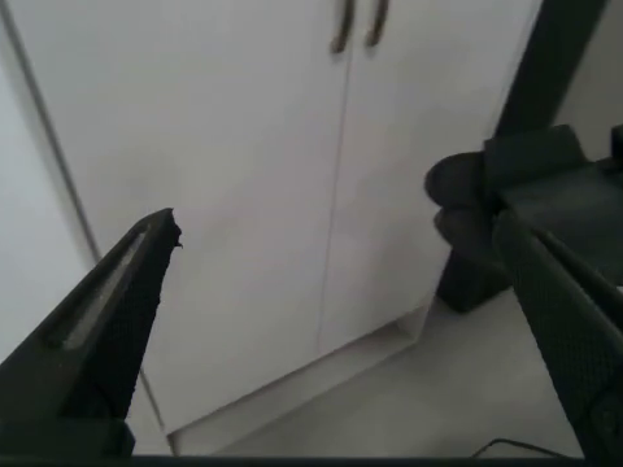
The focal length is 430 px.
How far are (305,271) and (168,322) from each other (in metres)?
0.16

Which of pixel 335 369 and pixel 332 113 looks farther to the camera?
pixel 335 369

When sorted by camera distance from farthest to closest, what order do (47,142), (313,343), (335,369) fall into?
(335,369)
(313,343)
(47,142)

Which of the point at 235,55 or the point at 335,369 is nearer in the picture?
the point at 235,55

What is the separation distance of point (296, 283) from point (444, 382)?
17.75 inches

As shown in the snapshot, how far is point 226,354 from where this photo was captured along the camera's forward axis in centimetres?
46.9

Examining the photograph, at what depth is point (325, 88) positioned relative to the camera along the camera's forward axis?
34.2cm

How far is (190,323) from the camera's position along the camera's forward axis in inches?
15.74

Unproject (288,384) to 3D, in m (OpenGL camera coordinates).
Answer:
(-0.040, -0.257, -0.706)

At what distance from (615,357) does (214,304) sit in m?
0.36

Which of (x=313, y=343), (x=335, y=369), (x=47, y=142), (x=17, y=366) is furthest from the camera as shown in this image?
(x=335, y=369)

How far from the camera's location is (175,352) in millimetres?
411

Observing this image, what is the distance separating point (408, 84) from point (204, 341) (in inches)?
12.87

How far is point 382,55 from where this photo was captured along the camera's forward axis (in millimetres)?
360

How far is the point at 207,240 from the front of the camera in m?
0.35

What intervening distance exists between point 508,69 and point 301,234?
12.17 inches

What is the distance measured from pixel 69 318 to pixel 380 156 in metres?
0.38

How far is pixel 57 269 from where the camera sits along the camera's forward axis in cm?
55.0

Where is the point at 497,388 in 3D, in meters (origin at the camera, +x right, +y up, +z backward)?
(0.341, -0.285, -0.767)

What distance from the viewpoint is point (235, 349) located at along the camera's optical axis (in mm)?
474

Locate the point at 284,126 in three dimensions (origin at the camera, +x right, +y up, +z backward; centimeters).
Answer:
(-2.2, 8.6, -33.9)

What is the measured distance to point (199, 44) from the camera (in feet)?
0.86
